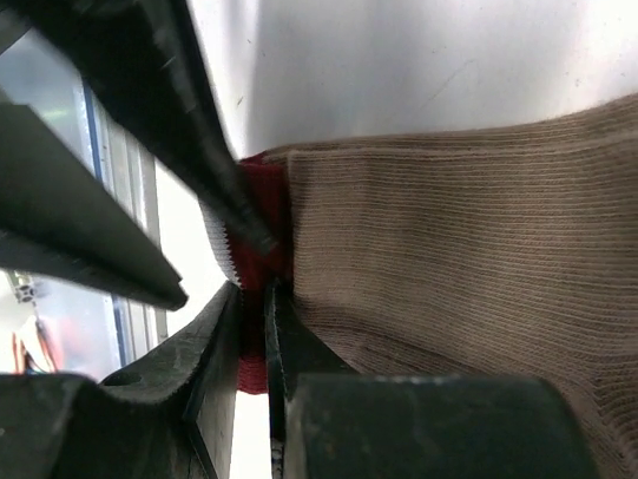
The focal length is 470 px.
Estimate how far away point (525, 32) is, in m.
0.083
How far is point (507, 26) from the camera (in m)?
0.085
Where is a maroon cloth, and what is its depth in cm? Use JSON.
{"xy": [256, 271], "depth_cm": 13.6}
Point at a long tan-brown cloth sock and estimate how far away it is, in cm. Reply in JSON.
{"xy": [471, 251], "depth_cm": 10.0}
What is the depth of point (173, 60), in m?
0.075
